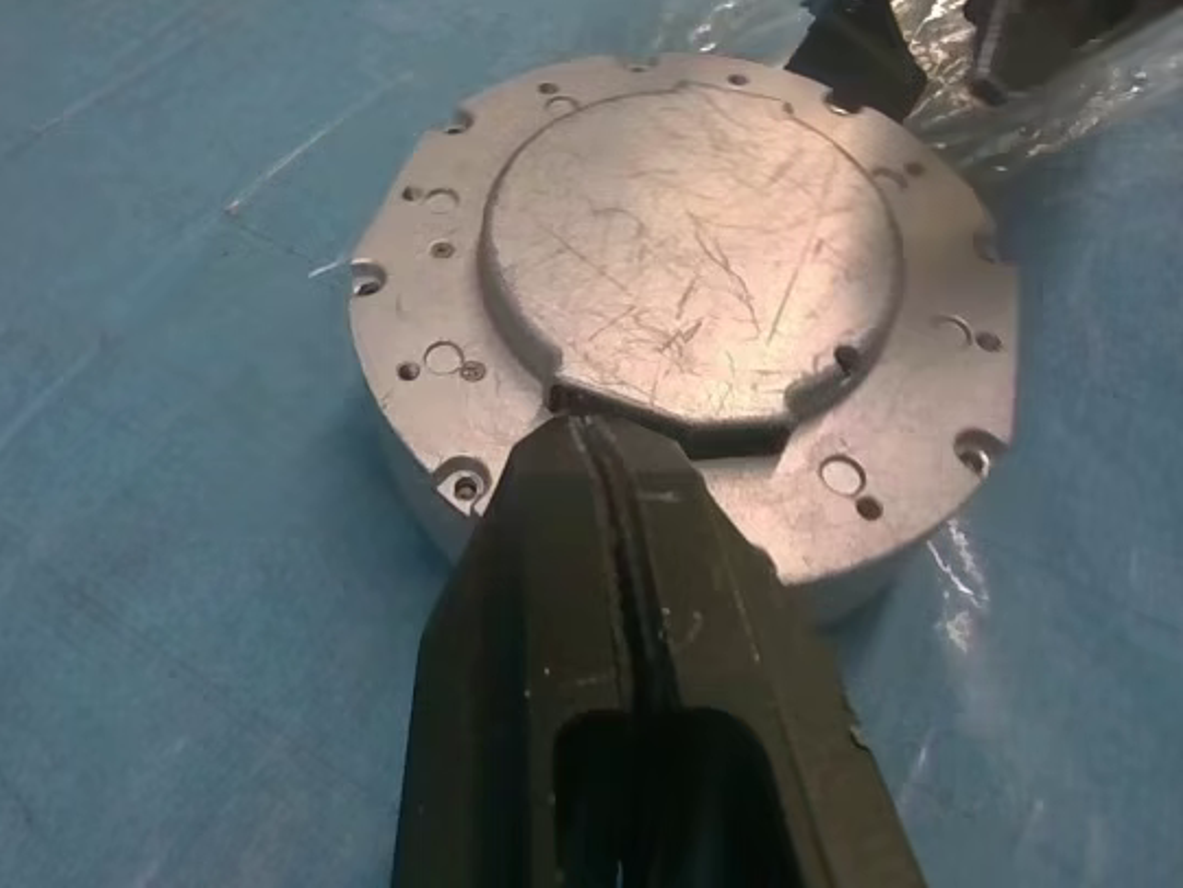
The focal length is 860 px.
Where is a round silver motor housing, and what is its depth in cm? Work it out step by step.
Position in the image: (724, 259)
Opposite edges: (352, 264), (1014, 381)
Span in pixels = √((1014 − 352)² + (381 − 264)²) = 672 px
Physical span ≈ 9.4 cm
Depth = focal length × physical span ÷ span in pixels = 860 × 9.4 ÷ 672 = 12.0 cm
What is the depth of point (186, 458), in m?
0.147
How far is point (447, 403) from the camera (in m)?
0.114
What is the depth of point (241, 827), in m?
0.114
